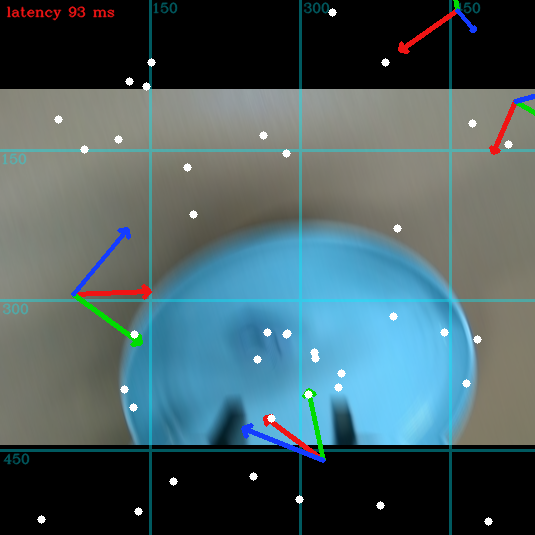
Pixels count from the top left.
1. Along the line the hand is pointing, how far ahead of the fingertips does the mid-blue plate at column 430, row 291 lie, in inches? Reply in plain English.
Roughly 2.0 inches ahead of the tips.
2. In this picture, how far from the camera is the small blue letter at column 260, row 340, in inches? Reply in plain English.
The camera is 8.7 inches from the small blue letter at column 260, row 340.
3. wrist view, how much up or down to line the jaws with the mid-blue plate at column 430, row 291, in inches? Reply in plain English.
Jog 1.9 inches up.
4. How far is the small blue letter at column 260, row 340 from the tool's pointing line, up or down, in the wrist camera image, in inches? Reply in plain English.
I'd say 0.8 inches up.
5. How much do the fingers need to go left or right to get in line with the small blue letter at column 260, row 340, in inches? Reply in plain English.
Something like 0.8 inches to the left.
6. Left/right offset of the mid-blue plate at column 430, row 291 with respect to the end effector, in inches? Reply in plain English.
It comes to 3.0 inches to the right.
